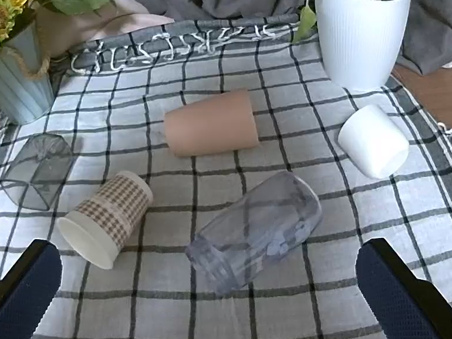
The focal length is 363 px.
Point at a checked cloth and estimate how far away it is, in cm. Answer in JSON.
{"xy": [203, 334], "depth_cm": 29.8}
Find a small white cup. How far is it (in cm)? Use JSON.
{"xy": [373, 140], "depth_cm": 36.7}
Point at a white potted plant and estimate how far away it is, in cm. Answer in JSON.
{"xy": [361, 40], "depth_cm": 44.4}
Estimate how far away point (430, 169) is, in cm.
38.4
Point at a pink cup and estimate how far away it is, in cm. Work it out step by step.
Pixel: (212, 123)
Endpoints: (164, 135), (253, 117)
Apparent size = √((253 − 164)² + (135 − 117)²) = 91 px
Real size ≈ 10.8 cm
Distance = focal length × real size ÷ apparent size = 363 × 10.8 ÷ 91 = 43.1 cm
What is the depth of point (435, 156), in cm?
39.6
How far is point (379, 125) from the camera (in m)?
0.37
